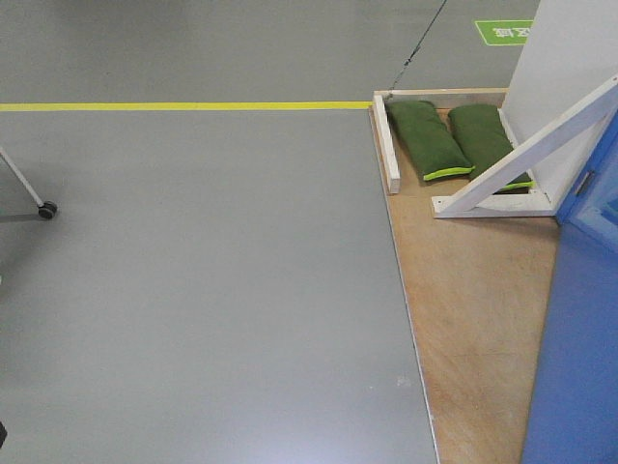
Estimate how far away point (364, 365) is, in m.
1.350
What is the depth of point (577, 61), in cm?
146.1
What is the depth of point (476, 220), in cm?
167.7
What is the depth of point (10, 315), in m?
1.455
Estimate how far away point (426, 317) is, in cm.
142.6
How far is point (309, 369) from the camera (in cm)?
133.6
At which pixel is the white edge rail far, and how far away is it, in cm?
(493, 96), 203.6 cm
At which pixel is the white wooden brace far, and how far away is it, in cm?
(483, 203), 166.5 cm
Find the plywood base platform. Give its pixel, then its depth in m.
(477, 291), 1.498 m
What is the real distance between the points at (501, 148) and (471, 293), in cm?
65.1
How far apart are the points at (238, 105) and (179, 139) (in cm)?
31.0
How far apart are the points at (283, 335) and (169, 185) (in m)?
0.789
